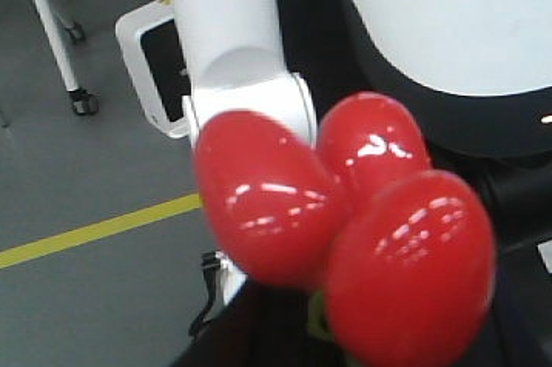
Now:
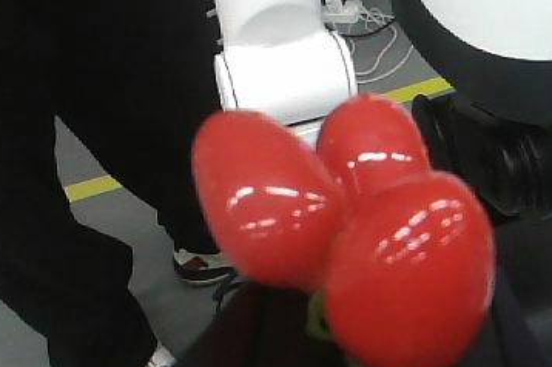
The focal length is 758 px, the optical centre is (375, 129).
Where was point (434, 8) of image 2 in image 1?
[382, 47]
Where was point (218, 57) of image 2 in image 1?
[185, 98]
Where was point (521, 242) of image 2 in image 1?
hidden
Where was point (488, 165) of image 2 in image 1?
hidden
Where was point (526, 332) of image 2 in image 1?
on the gripper
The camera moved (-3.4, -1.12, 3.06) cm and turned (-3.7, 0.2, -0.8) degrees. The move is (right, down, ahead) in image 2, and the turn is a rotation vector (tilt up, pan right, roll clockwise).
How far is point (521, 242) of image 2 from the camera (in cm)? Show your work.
Match in image 1: hidden, so can't triangulate
Depth by eye ≈ 89.4 cm
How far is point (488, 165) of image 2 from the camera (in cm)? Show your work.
Match in image 1: hidden, so can't triangulate
Depth by eye ≈ 70.0 cm
